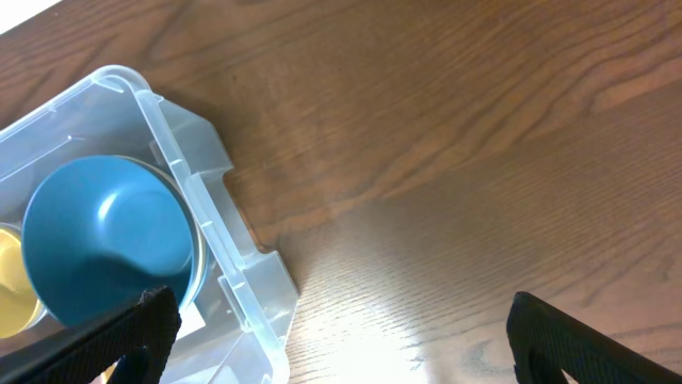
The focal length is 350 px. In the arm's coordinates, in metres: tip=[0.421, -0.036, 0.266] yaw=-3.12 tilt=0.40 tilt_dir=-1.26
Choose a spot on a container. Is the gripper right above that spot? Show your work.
Container: at (108, 117)
Spot straight below the gripper: (370, 213)
Offset right in the image ≈ -0.230 m
Offset up in the image ≈ 0.089 m
Image right, in the arm's axes = (cos(yaw), sin(yaw)) = (cos(-3.12), sin(-3.12)) = (-1.000, -0.022)
Image up, in the arm's axes = (-sin(yaw), cos(yaw)) = (0.022, -1.000)
Move = offset right · image right + offset up · image up = -0.230 · (-1.000, -0.022) + 0.089 · (0.022, -1.000) = (0.232, -0.084) m
New position = tip + move = (0.421, -0.036) + (0.232, -0.084) = (0.653, -0.120) m
Distance to move = √(0.232² + (-0.084)²) = 0.247 m
Lined up (within 0.02 m)? 0.247 ≥ 0.02, so no
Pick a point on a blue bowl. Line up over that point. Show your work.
Blue bowl: at (108, 245)
Spot straight below the gripper: (370, 213)
Offset right in the image ≈ -0.274 m
Offset up in the image ≈ -0.037 m
Image right, in the arm's axes = (cos(yaw), sin(yaw)) = (cos(-3.12), sin(-3.12)) = (-1.000, -0.022)
Image up, in the arm's axes = (-sin(yaw), cos(yaw)) = (0.022, -1.000)
Move = offset right · image right + offset up · image up = -0.274 · (-1.000, -0.022) + (-0.037) · (0.022, -1.000) = (0.273, 0.043) m
New position = tip + move = (0.421, -0.036) + (0.273, 0.043) = (0.694, 0.007) m
Distance to move = √(0.273² + 0.043²) = 0.276 m
Lined up before the move (within 0.02 m)? 0.276 ≥ 0.02, so no
